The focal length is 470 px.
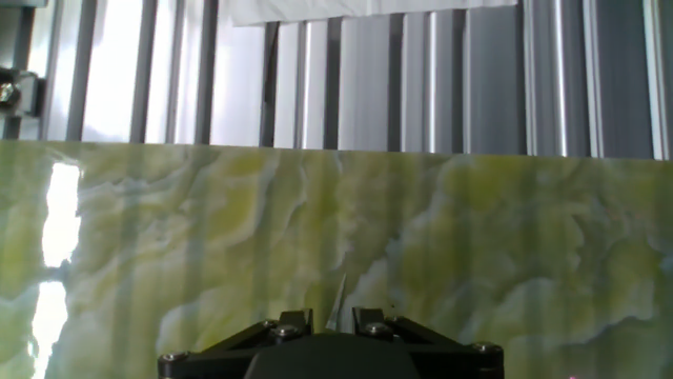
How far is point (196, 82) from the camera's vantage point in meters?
0.302

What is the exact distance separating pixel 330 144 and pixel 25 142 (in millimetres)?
189

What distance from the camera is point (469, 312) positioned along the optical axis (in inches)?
10.92

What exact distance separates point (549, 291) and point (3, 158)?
33.9 centimetres

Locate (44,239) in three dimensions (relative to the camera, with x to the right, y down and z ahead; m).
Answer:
(-0.177, 0.032, 0.286)

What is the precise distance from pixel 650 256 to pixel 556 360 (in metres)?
0.083

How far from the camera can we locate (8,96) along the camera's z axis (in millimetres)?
289

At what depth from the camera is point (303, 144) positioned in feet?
0.970

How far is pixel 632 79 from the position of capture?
0.984 feet

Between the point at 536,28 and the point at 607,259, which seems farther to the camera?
the point at 536,28

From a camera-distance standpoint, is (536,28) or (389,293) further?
(536,28)

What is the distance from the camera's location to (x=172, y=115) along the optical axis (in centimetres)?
29.9

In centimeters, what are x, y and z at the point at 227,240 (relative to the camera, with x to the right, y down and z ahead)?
(-6.7, 3.3, 28.5)

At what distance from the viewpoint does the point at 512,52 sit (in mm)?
304

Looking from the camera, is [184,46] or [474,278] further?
[184,46]

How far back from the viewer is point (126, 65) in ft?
0.998

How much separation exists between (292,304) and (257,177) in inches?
3.12

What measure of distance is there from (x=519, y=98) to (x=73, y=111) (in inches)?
11.05

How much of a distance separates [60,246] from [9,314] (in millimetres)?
48

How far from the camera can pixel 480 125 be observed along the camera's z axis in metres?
0.296

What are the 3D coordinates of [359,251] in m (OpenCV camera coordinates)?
(0.012, 0.039, 0.283)
